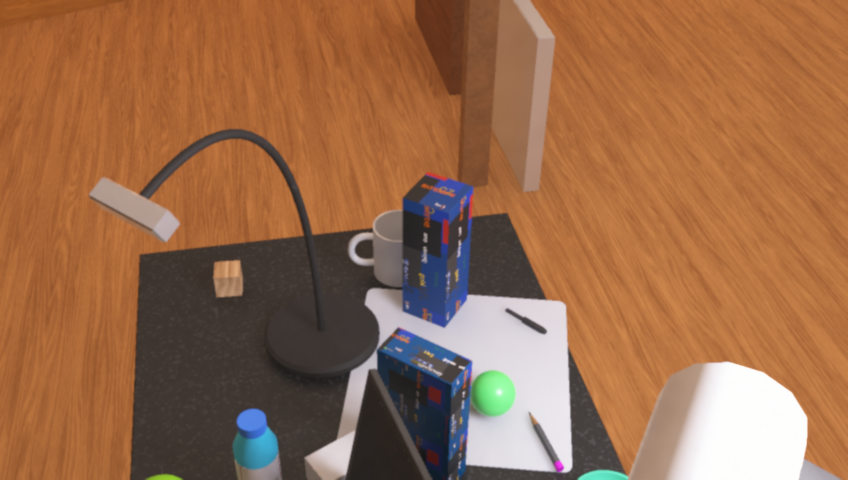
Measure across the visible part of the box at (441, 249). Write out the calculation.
Actual span ~ 9.2 cm
Opposite edges: (402, 248), (469, 251)
Apparent span = sqrt((469 - 402)**2 + (251 - 248)**2) = 67 px
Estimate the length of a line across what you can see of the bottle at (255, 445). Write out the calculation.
Actual span ~ 4.6 cm
Opposite edges: (233, 448), (276, 443)
Apparent span = sqrt((276 - 233)**2 + (448 - 443)**2) = 43 px
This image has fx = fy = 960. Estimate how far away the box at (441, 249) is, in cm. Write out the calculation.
Depth = focal length * actual span / apparent span = 960 * 9.2 / 67 = 131.8 cm
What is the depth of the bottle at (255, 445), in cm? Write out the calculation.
Depth = focal length * actual span / apparent span = 960 * 4.6 / 43 = 102.7 cm
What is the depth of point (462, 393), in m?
1.012
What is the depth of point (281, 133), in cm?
328.2
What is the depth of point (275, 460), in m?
1.034
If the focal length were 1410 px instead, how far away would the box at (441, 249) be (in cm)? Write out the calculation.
Depth = focal length * actual span / apparent span = 1410 * 9.2 / 67 = 193.6 cm
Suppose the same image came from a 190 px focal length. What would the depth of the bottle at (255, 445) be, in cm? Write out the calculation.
Depth = focal length * actual span / apparent span = 190 * 4.6 / 43 = 20.3 cm
